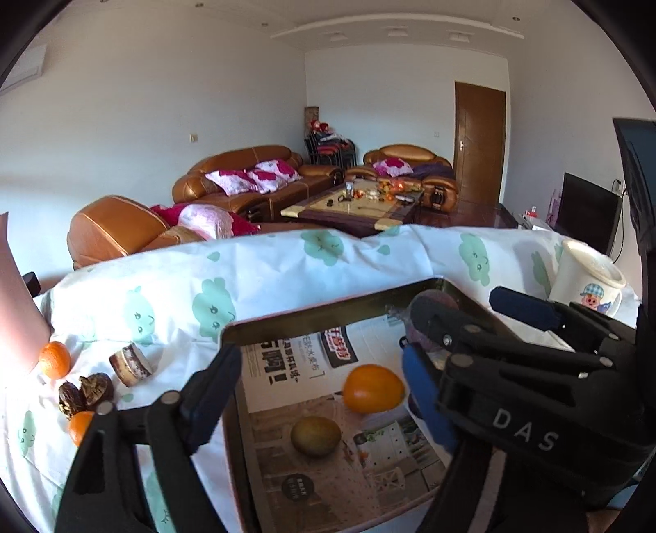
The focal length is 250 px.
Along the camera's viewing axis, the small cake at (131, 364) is 15.7 cm out.
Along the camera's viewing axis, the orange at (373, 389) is 12.9 cm out.
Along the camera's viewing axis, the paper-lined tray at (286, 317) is 18.6 cm out.
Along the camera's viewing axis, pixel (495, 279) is 24.3 cm out.
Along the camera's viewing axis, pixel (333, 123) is 380.0 cm out.
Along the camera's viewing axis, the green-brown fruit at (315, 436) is 12.2 cm out.
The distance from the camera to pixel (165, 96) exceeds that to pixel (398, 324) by 141.4 cm.
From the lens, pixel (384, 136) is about 360.4 cm away.
